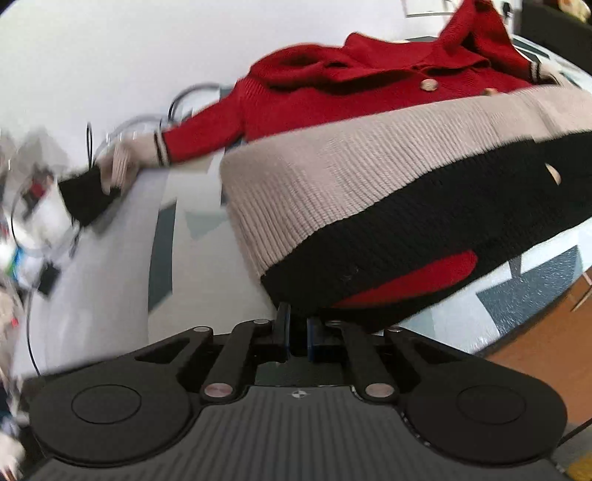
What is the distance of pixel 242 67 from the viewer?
0.494 meters

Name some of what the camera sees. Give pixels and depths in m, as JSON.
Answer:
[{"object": "patterned ironing board", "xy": [537, 292], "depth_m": 0.148}]

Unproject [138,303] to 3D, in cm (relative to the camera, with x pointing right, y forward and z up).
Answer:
(-16.5, 24.5, -6.0)

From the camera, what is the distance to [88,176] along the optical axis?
297mm

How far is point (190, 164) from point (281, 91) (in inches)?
6.91

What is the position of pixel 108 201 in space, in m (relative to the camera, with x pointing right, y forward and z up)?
(-0.274, 0.326, 0.062)

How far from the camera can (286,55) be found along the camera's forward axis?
0.379 m

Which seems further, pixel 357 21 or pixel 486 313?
pixel 357 21

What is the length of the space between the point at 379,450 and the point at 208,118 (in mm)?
468

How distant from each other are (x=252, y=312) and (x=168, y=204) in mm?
203

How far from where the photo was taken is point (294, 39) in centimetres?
47.1

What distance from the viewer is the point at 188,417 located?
0.158ft

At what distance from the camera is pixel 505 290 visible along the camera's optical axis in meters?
0.159

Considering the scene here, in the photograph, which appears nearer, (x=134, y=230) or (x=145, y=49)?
(x=134, y=230)

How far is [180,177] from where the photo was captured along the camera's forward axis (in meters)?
0.360

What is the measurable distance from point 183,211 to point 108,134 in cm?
42.5

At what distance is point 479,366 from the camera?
0.202ft
